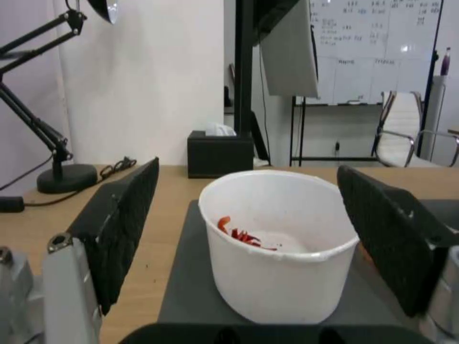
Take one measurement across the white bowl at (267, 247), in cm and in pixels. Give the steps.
Real size ≈ 16.4 cm
Opposite edges: (209, 247), (354, 247)
Apparent size = 354 − 209 = 145 px
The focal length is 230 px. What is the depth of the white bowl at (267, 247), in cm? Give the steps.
Distance = focal length × real size / apparent size = 230 × 16.4 / 145 = 26.0 cm
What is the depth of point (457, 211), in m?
0.539
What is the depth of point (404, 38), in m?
2.727
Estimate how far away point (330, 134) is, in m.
3.078
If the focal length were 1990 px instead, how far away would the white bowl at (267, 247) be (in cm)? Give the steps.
Distance = focal length × real size / apparent size = 1990 × 16.4 / 145 = 225.1 cm
